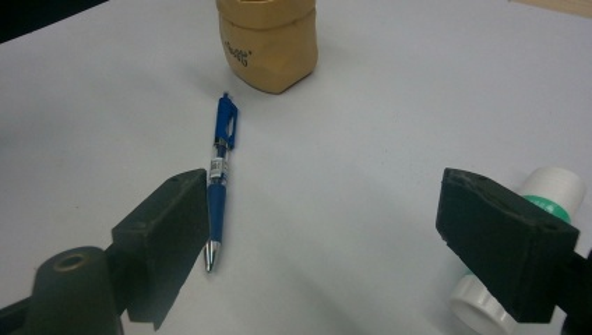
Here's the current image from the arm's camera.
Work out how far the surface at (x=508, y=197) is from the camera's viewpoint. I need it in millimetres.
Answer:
75 millimetres
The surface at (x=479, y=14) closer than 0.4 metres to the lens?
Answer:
yes
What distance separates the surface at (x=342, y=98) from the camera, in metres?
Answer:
0.244 metres
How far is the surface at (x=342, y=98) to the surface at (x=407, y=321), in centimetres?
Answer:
16.4 centimetres
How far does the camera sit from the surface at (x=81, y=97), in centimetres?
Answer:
27.8 centimetres
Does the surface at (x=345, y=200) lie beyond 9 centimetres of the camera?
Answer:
yes
